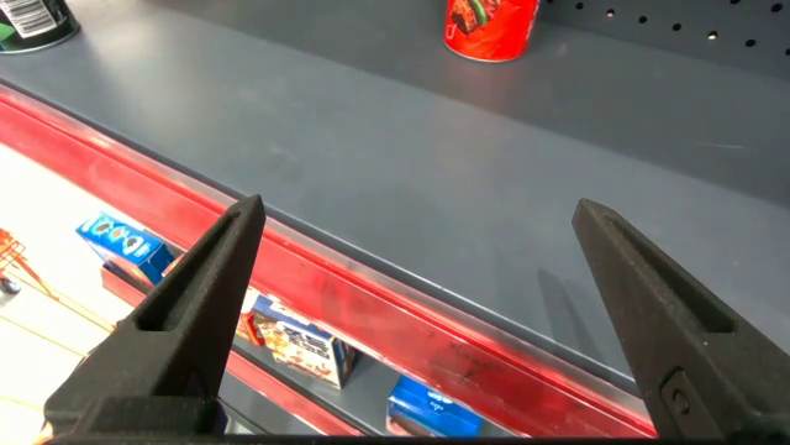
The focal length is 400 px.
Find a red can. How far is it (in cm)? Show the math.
Pixel: (490, 29)
Edges: (444, 31), (531, 31)
Apparent span = 531 - 444 = 87 px
Actual span ~ 6.1 cm
Distance = focal length * actual span / apparent span = 400 * 6.1 / 87 = 28.0 cm
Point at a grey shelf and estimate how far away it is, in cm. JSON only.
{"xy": [519, 147], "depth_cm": 22.4}
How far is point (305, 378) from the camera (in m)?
0.53
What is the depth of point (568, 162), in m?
0.22
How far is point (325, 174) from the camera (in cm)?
20.8
